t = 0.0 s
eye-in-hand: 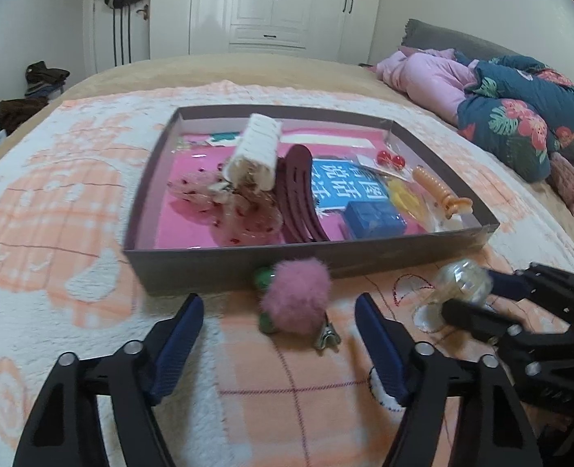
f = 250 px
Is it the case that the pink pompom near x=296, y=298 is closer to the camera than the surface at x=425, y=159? Yep
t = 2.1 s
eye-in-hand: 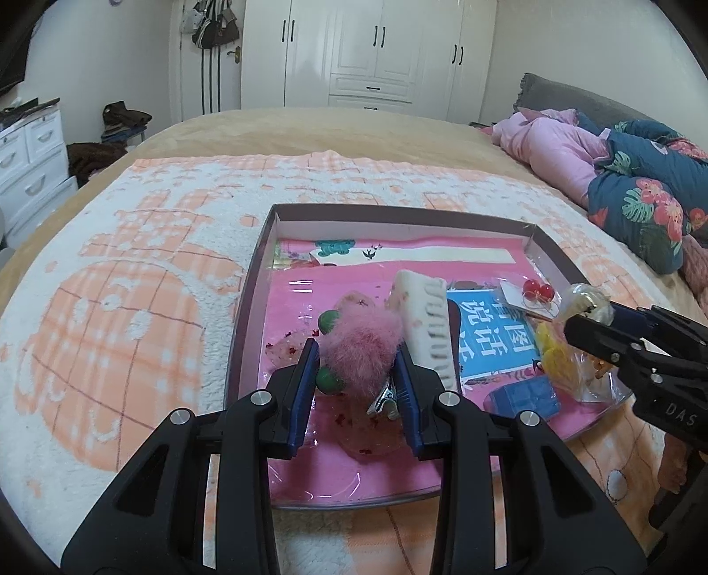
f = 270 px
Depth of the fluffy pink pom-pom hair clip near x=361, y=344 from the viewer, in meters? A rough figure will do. Approx. 0.09 meters
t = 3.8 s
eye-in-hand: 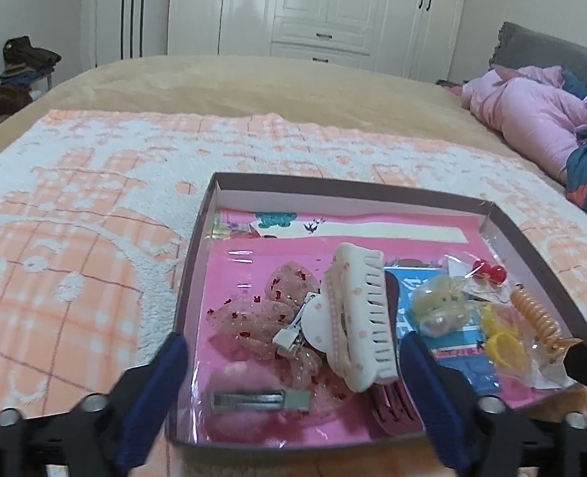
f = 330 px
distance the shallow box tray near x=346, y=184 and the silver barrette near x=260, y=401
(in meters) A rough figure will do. Approx. 0.22 meters
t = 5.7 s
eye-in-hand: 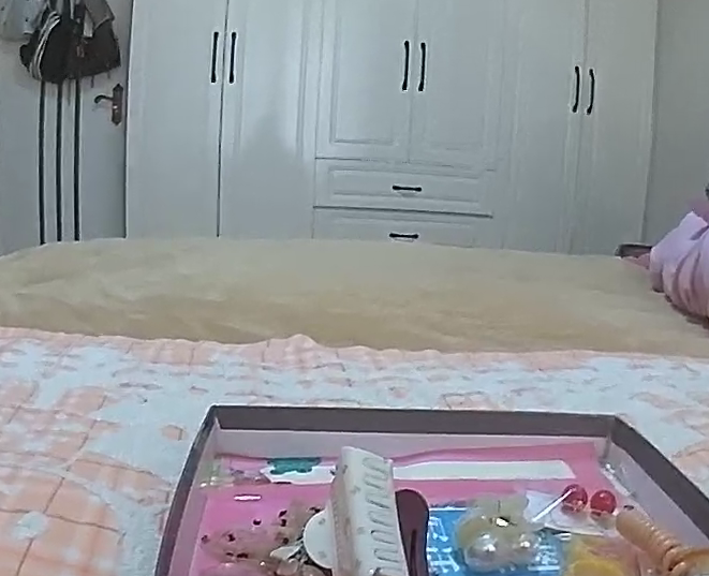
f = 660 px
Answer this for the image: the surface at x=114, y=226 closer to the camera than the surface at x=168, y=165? Nope
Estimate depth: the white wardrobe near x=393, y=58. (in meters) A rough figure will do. Approx. 2.75 meters
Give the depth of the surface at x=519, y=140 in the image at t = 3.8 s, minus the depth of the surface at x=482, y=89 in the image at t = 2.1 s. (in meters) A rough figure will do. -1.32 meters
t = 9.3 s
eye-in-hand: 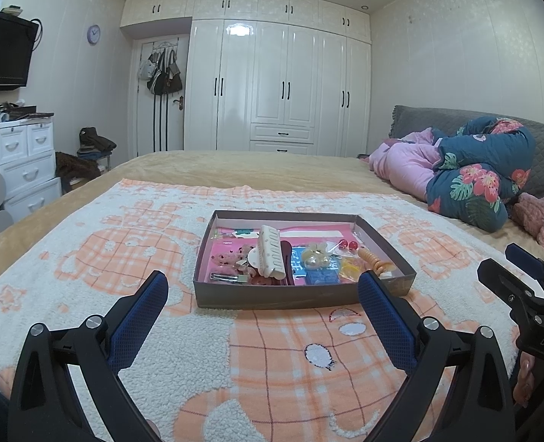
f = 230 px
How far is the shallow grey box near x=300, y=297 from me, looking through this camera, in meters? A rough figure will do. Approx. 0.26 meters
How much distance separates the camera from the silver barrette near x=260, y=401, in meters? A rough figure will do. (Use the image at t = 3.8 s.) Approx. 0.14 meters
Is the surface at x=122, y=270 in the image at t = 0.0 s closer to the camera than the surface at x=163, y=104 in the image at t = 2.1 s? Yep
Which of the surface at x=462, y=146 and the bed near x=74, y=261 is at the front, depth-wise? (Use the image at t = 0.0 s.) The bed near x=74, y=261
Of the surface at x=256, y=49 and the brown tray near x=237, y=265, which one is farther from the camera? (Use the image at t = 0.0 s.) The surface at x=256, y=49
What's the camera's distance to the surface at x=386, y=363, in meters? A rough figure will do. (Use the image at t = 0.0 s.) Approx. 0.08 meters
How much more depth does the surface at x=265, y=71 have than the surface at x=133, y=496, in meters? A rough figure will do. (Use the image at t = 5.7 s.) Approx. 2.31 meters
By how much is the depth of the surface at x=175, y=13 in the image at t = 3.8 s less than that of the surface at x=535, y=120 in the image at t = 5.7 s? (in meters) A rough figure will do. 0.93 meters
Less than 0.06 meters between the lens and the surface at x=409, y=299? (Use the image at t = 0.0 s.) Nope
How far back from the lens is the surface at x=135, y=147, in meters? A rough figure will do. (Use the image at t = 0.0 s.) Approx. 0.24 meters
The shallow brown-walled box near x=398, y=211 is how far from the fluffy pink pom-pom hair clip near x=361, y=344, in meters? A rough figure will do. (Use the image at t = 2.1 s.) Approx. 0.19 meters
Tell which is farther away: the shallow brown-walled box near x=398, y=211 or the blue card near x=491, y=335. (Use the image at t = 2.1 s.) The shallow brown-walled box
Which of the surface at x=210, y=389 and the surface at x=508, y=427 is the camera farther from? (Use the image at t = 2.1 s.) The surface at x=210, y=389
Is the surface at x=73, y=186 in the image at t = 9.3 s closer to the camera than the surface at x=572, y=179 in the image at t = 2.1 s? Nope
